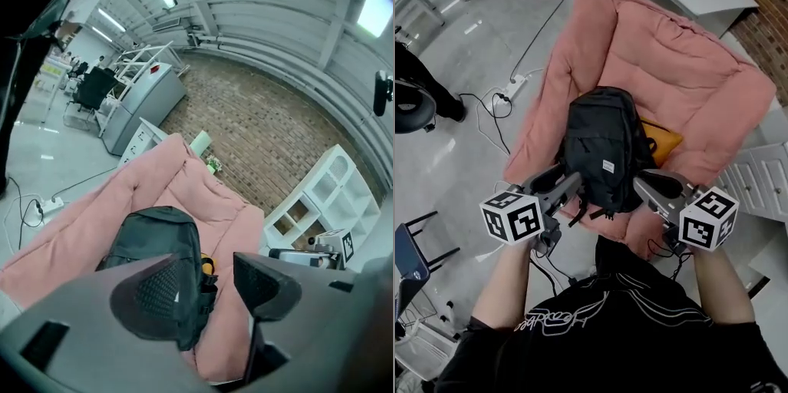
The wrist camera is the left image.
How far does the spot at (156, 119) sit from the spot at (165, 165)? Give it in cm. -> It comes to 167.9 centimetres.
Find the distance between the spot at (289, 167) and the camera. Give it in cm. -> I'd estimate 104.9 centimetres.
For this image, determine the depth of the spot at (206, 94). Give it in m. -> 1.439 metres, roughly.
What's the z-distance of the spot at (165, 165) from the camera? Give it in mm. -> Around 442 millimetres.
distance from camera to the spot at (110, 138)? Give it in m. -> Around 1.495 metres.
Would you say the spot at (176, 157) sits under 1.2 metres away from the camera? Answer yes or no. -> Yes.
